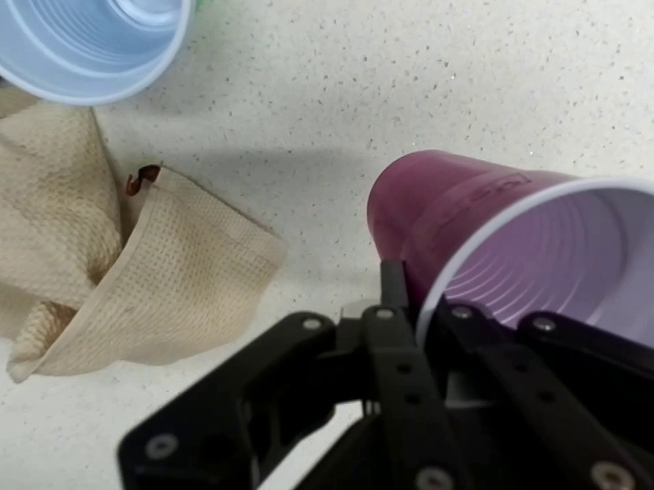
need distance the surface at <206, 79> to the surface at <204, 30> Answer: 0.028 meters.
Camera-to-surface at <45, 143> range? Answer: 0.297 meters.
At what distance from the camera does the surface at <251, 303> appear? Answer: 0.378 meters.
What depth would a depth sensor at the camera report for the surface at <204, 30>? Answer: 0.297 meters.
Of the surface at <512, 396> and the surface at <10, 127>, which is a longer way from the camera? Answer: The surface at <10, 127>.
